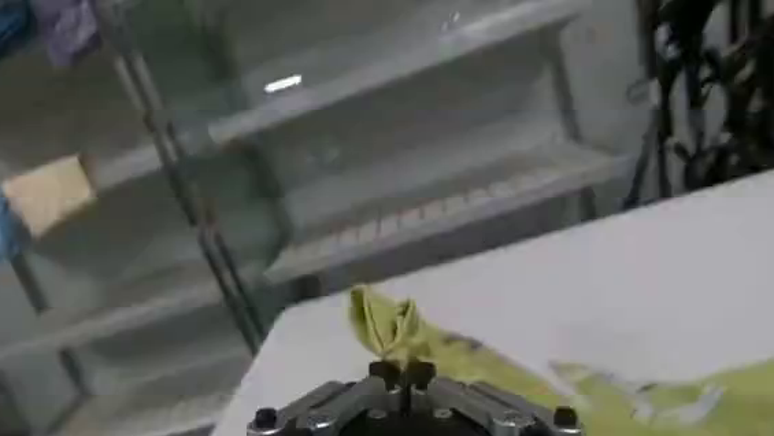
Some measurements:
need width of the fabric at (48, 194)
[cm] Answer in a sentence. For the fabric at (48, 194), the width is 13.7 centimeters.
Give the depth of the fabric at (48, 194) relative to the camera. [cm] Answer in a sentence. The fabric at (48, 194) has a depth from the camera of 108.6 centimeters.
